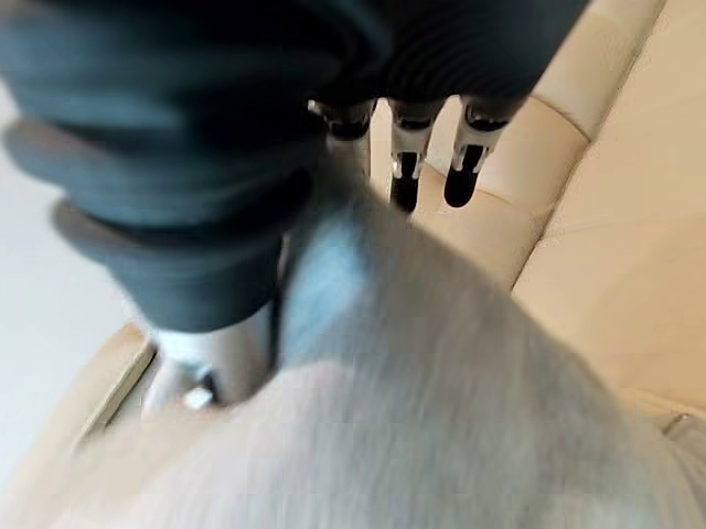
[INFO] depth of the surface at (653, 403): 31.0 centimeters.
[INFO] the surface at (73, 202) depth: 5.0 centimeters.
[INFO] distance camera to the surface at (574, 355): 9.8 centimeters.
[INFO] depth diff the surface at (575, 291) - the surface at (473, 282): 34.0 centimeters.
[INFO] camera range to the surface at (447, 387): 8.0 centimeters.
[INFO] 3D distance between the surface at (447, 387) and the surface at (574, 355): 4.4 centimeters.
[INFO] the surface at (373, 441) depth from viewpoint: 6.9 centimeters.
